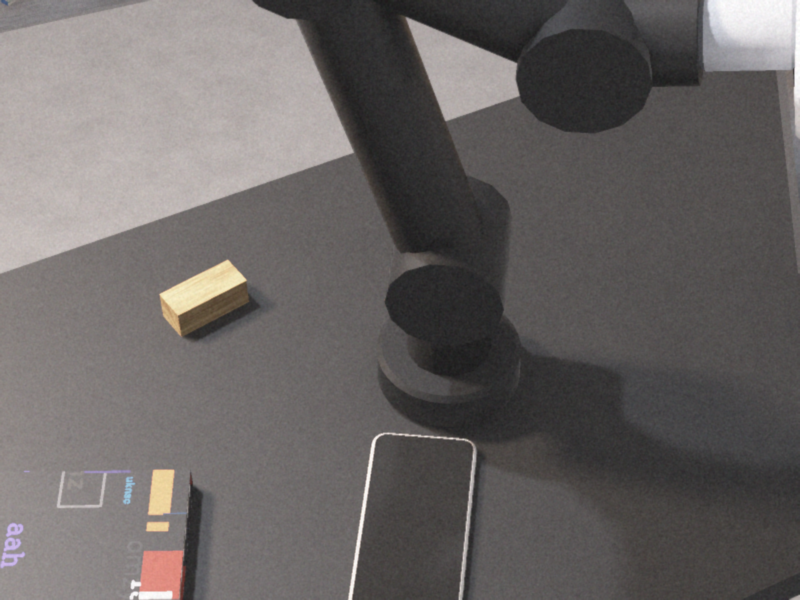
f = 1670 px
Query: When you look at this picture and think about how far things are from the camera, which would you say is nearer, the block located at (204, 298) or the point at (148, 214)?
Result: block located at (204, 298)
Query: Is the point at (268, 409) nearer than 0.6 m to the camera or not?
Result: no
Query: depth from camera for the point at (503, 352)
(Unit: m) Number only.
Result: 1.23
